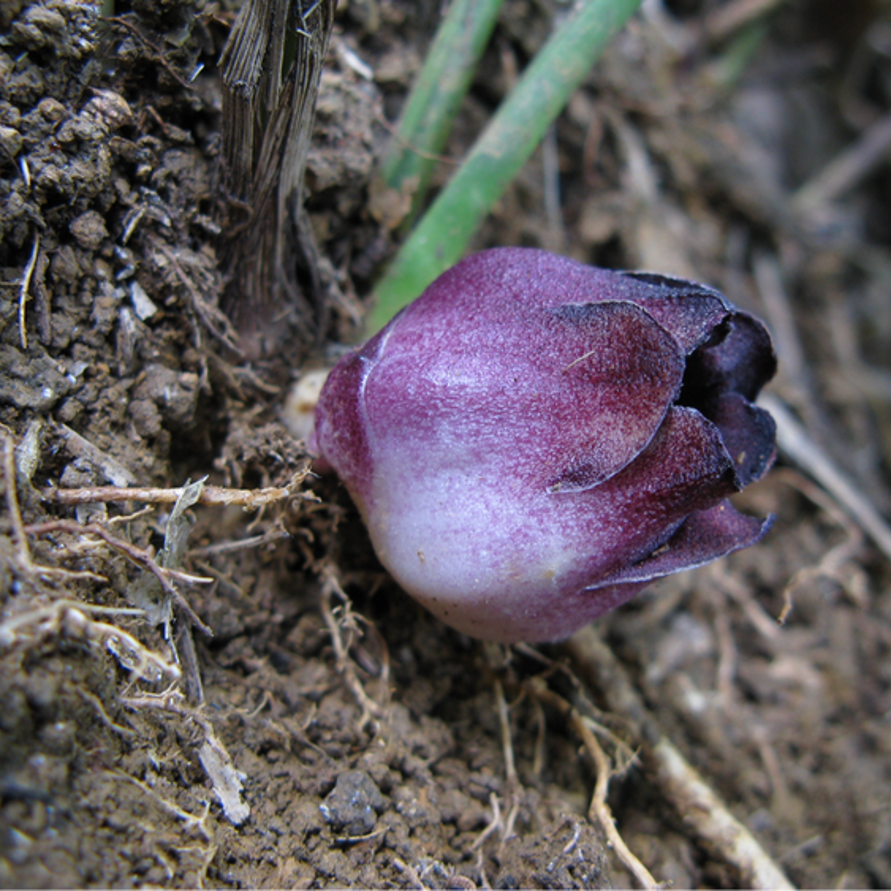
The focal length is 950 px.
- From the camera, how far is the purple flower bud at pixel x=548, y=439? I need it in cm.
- 5.2 centimetres.
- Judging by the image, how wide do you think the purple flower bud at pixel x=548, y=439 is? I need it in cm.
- 2.1 centimetres.
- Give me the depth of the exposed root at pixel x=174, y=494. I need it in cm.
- 5.2 centimetres.
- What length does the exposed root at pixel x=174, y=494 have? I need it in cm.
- 1.5 centimetres.
